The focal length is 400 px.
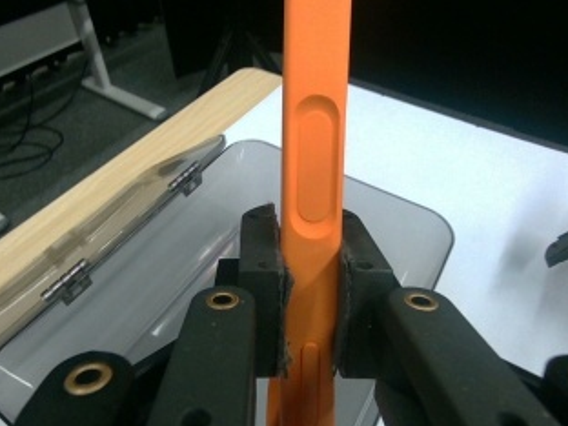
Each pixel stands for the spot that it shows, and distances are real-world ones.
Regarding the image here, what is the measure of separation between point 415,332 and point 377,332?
0.56 inches

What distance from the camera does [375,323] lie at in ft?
0.26

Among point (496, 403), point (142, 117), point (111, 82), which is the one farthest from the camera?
point (111, 82)

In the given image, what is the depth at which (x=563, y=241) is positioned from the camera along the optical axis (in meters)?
0.31

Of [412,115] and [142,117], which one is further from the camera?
[142,117]

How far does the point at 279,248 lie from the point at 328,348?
0.95 inches

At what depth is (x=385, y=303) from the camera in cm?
7.6

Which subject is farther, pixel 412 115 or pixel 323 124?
pixel 412 115

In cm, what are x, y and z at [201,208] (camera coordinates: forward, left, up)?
(34.9, 7.4, 0.4)

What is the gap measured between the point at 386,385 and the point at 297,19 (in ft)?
0.24

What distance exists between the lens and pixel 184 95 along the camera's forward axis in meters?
1.84

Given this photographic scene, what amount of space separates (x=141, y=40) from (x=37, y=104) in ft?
2.40

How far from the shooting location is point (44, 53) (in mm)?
1536

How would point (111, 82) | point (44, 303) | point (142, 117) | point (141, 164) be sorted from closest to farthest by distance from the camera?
1. point (44, 303)
2. point (141, 164)
3. point (142, 117)
4. point (111, 82)

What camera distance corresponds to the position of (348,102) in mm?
531

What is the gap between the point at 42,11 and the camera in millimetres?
1458

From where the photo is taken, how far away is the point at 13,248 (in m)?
0.37

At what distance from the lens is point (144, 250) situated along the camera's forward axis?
1.150 ft

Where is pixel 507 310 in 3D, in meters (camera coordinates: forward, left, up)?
(0.331, -0.181, -0.080)

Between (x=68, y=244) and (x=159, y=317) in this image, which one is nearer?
(x=159, y=317)

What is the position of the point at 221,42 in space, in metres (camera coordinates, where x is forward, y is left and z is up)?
(1.496, 0.241, 0.650)

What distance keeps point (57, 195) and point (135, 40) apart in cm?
122.4

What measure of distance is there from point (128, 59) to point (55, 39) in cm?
52.7
